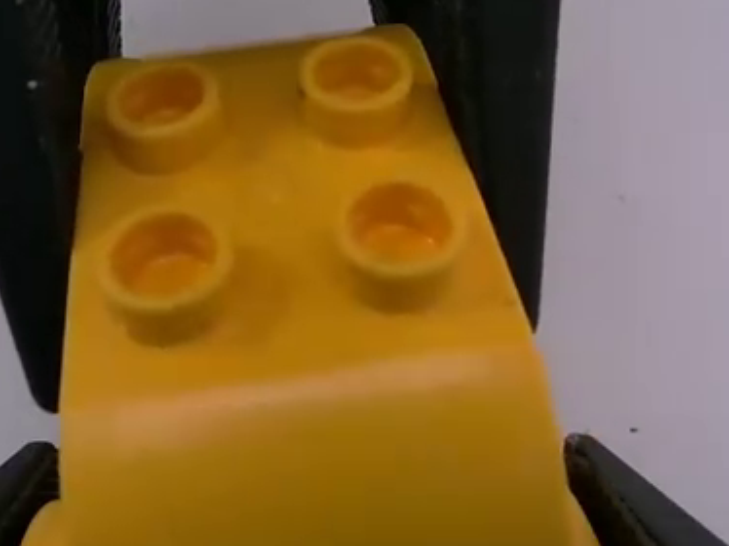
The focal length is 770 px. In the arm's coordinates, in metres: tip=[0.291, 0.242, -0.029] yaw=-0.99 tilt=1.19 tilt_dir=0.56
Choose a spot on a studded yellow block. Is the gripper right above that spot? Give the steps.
Studded yellow block: pixel (312, 447)
Spot straight below the gripper: (310, 484)
Gap right in the picture ≈ -0.002 m
Gap up in the picture ≈ -0.013 m (as if seen from straight overhead; perspective puts the point's pixel above the landing spot)
Picture right, in the arm's axes = (cos(yaw), sin(yaw)) = (cos(-0.99), sin(-0.99)) = (0.549, -0.836)
Picture up, in the arm's axes = (-sin(yaw), cos(yaw)) = (0.836, 0.549)
Move = gap right * picture right + gap up * picture up = -0.002 * (0.549, -0.836) + (-0.013) * (0.836, 0.549) = (-0.012, -0.005) m
Target = tip + move = (0.291, 0.242) + (-0.012, -0.005) = (0.279, 0.237) m
Length of the move = sqrt((-0.012)^2 + (-0.005)^2) = 0.013 m
Lined up (within 0.02 m)? 0.013 < 0.02, so yes
